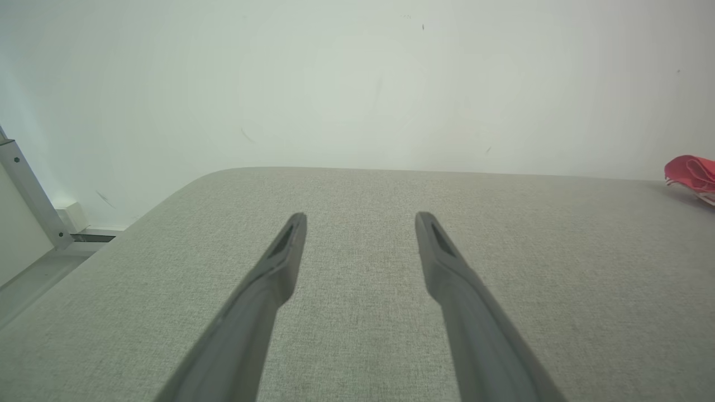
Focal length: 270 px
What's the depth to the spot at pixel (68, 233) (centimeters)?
In camera coordinates, the spot at pixel (68, 233) has a depth of 73.1 cm.
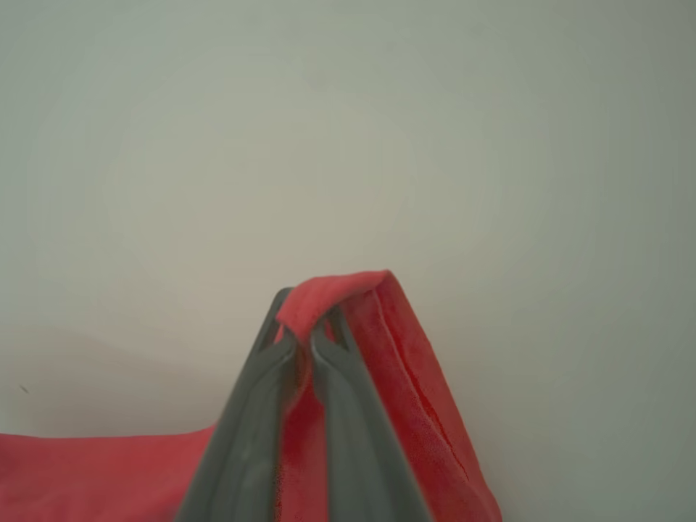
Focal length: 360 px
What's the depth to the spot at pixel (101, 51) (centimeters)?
In camera coordinates, the spot at pixel (101, 51) has a depth of 28.1 cm.
